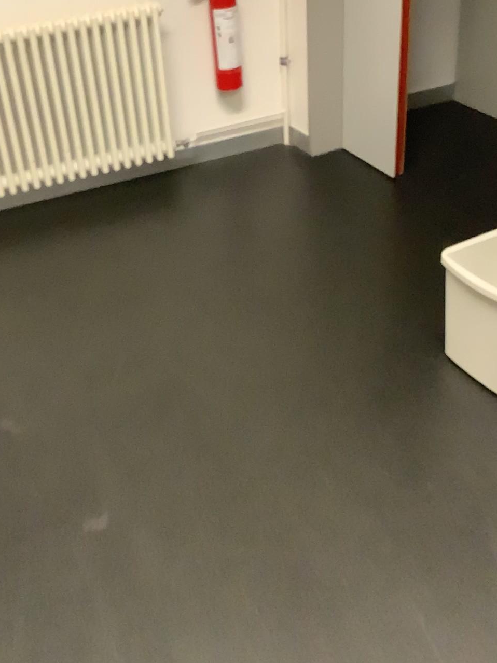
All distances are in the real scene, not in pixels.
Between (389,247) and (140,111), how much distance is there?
1112 mm

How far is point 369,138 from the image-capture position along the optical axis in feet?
10.8

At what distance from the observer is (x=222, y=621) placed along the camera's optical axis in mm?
1652

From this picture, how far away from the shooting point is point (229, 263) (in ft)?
9.14

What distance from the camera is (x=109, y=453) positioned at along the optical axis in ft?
6.78

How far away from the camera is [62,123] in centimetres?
307

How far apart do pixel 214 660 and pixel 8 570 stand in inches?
19.4

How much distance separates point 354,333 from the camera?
7.91ft

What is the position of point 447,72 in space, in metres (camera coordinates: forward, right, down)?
(3.88, 0.93, -1.21)

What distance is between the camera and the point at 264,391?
2228 millimetres

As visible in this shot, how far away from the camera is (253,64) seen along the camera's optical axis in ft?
11.4

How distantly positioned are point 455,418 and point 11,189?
1903 mm

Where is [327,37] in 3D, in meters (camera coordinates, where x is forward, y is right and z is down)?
(3.29, 0.32, -1.17)

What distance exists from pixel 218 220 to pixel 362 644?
5.87ft

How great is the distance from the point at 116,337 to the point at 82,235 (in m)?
0.69

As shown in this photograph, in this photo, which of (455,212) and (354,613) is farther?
(455,212)

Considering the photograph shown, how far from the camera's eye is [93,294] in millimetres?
2669

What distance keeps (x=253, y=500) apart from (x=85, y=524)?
1.24 ft

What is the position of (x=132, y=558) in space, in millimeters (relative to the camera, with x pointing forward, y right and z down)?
(1791, -246, 479)
